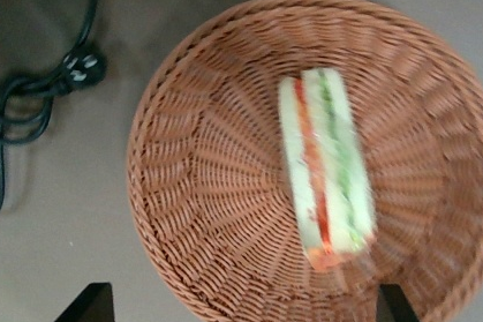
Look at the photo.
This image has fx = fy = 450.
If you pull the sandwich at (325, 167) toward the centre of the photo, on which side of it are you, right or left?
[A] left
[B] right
[A] left
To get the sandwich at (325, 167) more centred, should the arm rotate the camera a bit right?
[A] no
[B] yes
[B] yes
